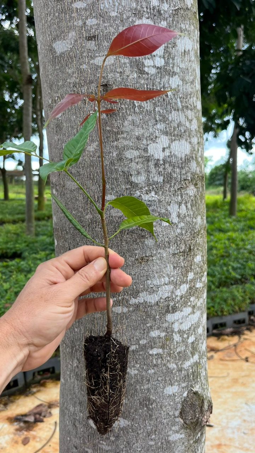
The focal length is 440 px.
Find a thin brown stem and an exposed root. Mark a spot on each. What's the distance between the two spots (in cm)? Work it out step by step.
Thin brown stem: pixel (103, 213), depth ≈ 55.5 cm
Exposed root: pixel (105, 380), depth ≈ 57.5 cm
Offset across the image ≈ 21.8 cm
Depth offset = 57.5 - 55.5 = 2.0 cm
Total distance = √(offset across the image² + depth offset²) = √(21.8² + 2.0²) = 21.9 cm
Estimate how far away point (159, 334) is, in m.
0.598
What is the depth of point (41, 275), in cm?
59.7
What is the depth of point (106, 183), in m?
0.589
